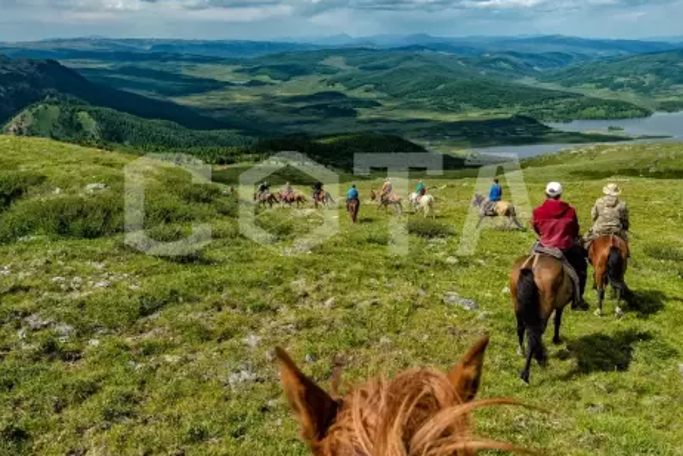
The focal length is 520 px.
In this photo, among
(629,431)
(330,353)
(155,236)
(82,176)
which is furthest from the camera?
(82,176)

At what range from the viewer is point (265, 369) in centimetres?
1264

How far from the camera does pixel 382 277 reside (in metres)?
19.3

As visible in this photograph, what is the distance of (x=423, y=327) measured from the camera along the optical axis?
49.8ft

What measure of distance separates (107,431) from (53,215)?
17.1 metres

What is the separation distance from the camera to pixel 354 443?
2.45 m

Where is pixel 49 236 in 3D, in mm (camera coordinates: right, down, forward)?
(-12393, 336, 22114)

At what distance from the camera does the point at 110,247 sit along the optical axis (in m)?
19.7

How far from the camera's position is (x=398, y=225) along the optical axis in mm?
29179

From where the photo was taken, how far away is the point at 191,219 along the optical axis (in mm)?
26131

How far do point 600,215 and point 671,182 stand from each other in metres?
49.3

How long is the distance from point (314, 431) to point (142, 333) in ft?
40.9

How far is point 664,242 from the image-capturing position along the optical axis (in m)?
28.4

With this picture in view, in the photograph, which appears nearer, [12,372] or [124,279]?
[12,372]

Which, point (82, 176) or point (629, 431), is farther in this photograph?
point (82, 176)

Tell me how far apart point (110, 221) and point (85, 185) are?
4.52 meters

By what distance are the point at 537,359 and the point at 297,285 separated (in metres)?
8.06

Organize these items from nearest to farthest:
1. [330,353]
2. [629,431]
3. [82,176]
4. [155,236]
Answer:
1. [629,431]
2. [330,353]
3. [155,236]
4. [82,176]

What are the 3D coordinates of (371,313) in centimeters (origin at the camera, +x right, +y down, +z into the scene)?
(90, 254, 1592)

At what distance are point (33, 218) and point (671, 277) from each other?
89.6 feet

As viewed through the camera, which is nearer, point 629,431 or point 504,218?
point 629,431

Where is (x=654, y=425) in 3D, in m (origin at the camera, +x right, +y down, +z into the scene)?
(6.24, 3.93, 10.75)

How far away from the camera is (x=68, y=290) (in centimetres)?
1584
